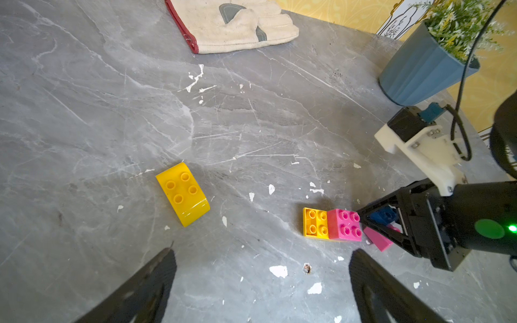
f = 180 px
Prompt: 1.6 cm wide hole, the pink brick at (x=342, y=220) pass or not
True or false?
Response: False

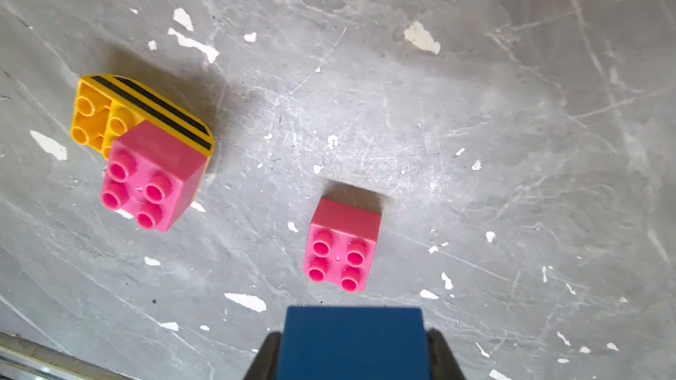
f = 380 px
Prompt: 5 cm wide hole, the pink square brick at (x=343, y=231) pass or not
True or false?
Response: True

